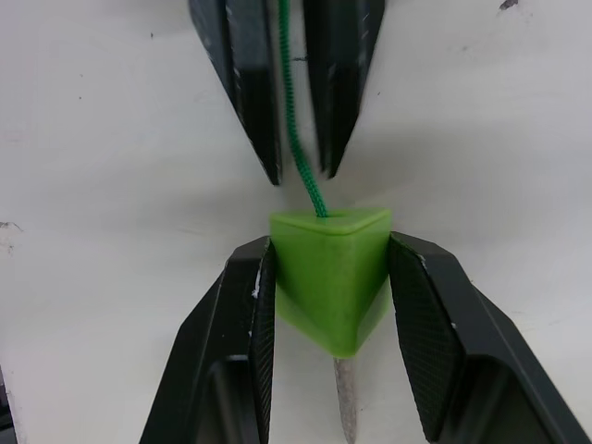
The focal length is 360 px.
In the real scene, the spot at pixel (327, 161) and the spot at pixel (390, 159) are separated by 22mm, point to point.
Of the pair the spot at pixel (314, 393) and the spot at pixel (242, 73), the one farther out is the spot at pixel (314, 393).
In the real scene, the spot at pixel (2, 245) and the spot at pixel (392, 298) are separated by 111mm, point to point.
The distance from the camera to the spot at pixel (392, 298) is 96mm.
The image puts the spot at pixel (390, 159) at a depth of 100mm.
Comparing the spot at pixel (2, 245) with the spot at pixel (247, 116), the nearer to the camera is the spot at pixel (247, 116).
